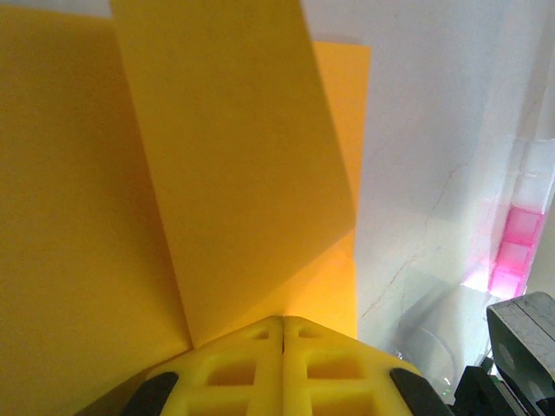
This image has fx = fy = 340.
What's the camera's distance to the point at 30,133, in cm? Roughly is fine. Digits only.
4

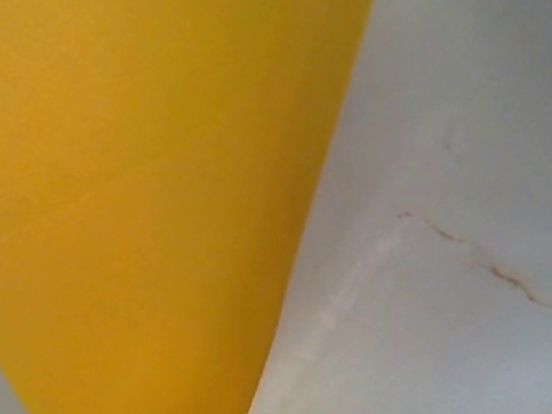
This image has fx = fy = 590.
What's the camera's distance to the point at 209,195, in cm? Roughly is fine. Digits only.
10

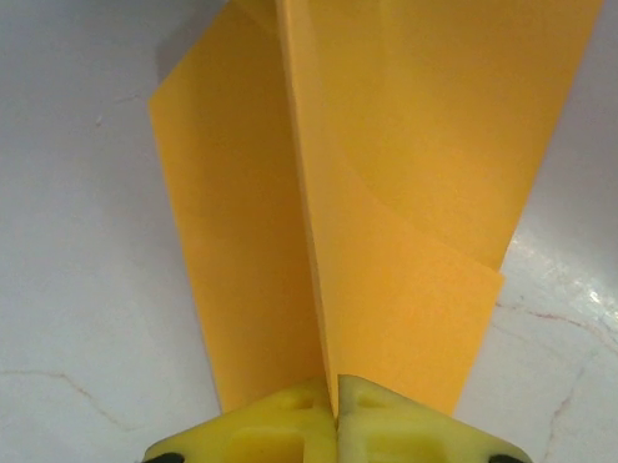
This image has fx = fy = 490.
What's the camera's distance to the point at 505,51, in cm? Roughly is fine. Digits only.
14

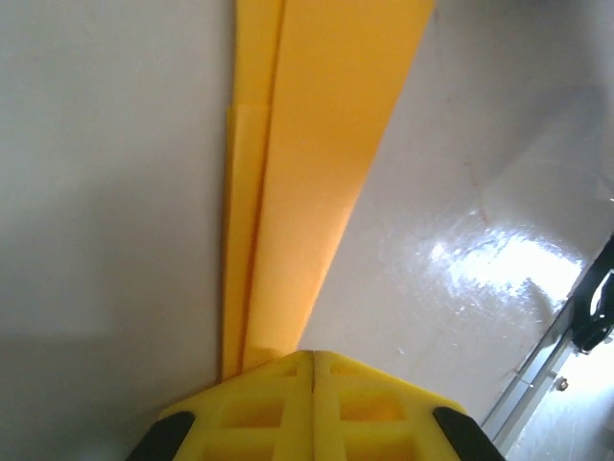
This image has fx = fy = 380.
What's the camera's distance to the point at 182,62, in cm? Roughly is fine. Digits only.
6

